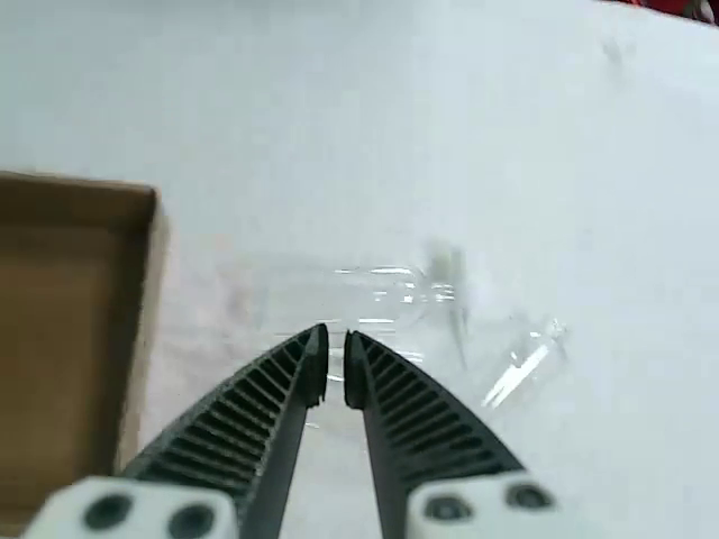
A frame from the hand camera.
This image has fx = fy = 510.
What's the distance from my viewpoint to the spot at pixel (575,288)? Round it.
0.34 metres

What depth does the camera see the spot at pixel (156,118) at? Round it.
0.32 metres

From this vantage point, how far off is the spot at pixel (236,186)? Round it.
0.31 metres

